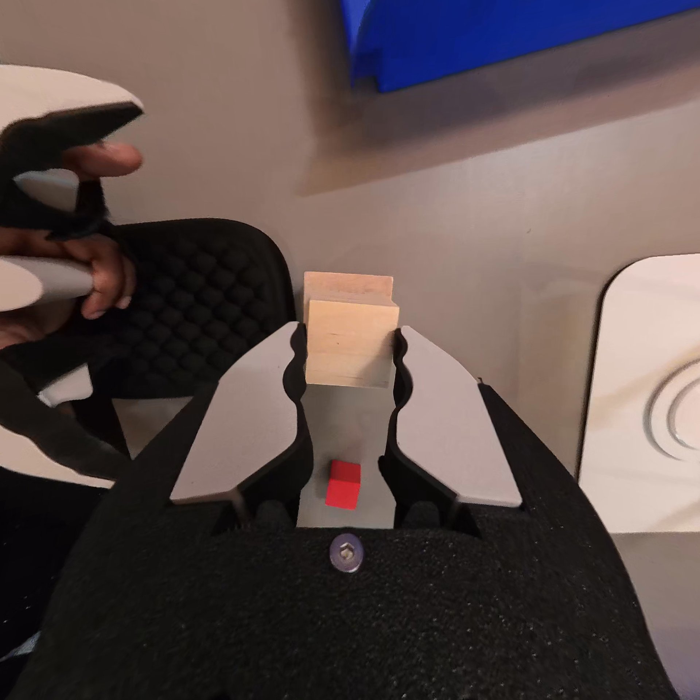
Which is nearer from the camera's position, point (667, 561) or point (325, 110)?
point (325, 110)

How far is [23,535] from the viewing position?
0.857 ft

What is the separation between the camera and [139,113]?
9.3 cm

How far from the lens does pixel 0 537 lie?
24.8cm

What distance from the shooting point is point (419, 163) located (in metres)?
0.194

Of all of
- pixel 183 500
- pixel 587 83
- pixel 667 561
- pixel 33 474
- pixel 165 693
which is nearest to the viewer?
pixel 165 693

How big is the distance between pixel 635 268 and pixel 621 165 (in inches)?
2.65

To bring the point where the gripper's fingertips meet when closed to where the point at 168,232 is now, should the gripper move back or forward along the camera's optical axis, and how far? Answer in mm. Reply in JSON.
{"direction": "forward", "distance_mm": 52}

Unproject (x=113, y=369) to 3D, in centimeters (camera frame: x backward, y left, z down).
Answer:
(-22.1, 17.8, 1.5)

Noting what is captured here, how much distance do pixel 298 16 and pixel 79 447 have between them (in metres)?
0.262

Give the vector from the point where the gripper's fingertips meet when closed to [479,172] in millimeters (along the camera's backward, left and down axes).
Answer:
(-50, -85, -107)

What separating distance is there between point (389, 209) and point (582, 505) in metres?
0.192

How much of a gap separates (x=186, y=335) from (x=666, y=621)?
50.1 cm

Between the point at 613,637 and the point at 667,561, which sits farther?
the point at 667,561

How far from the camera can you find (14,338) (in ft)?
0.477

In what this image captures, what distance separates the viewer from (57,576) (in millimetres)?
284

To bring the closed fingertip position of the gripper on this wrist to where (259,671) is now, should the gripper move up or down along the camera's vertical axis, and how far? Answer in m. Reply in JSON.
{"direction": "down", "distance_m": 0.051}

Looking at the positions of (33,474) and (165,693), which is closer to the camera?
(165,693)

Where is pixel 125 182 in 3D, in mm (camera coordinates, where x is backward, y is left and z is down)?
(-205, 157, -117)

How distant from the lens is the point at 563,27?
15.6cm

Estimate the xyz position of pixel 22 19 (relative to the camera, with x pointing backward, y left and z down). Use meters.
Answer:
(-0.184, 0.205, -0.207)

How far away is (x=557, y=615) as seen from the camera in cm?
4.3

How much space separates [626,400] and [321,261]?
0.253 m

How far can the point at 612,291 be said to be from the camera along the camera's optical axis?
0.670 ft

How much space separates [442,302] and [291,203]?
0.128 m

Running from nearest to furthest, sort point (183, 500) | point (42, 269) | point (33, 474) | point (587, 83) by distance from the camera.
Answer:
1. point (183, 500)
2. point (33, 474)
3. point (42, 269)
4. point (587, 83)

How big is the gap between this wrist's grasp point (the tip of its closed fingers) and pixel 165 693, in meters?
0.121
